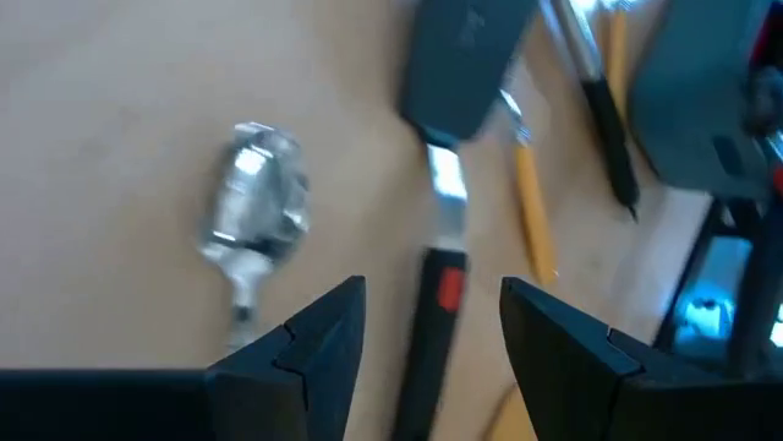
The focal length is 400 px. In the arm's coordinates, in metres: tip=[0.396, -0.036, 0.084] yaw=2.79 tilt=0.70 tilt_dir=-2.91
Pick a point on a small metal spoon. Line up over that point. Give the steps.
Small metal spoon: pixel (255, 210)
Where the gripper would land: (308, 269)
Offset right in the picture ≈ -0.027 m
Offset up in the picture ≈ 0.026 m
Picture right, in the arm's axes = (cos(yaw), sin(yaw)) = (cos(2.79), sin(2.79)) = (-0.939, 0.344)
Picture up, in the arm's axes = (-sin(yaw), cos(yaw)) = (-0.344, -0.939)
Move = offset right × picture right + offset up × picture up = -0.027 × (-0.939, 0.344) + 0.026 × (-0.344, -0.939) = (0.016, -0.034) m
Target = tip + move = (0.396, -0.036) + (0.016, -0.034) = (0.412, -0.070) m
Length of the move = √(0.016² + (-0.034)²) = 0.038 m
Already lined up (within 0.02 m)? 0.038 ≥ 0.02, so no
